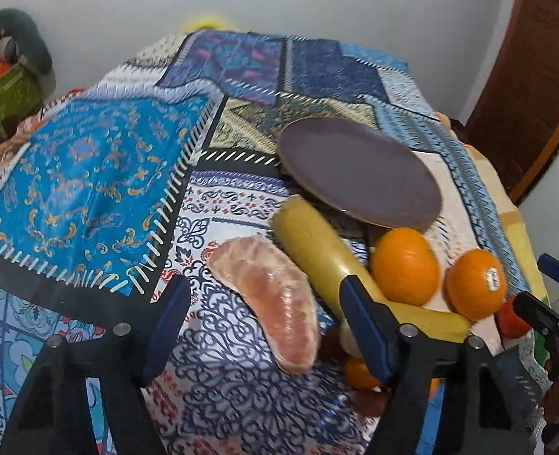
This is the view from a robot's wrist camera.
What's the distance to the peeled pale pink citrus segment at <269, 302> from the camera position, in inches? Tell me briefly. It's roughly 6.3 inches from the lens.
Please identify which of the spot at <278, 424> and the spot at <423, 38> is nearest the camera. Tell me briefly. I'd say the spot at <278, 424>.
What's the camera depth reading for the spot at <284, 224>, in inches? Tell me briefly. Maybe 7.3 inches.
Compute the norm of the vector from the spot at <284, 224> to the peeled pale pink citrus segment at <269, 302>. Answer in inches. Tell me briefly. Best guess: 2.3 inches.
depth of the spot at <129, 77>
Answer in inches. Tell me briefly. I'd say 12.0 inches.
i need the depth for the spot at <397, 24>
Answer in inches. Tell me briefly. The spot at <397, 24> sits about 39.3 inches away.
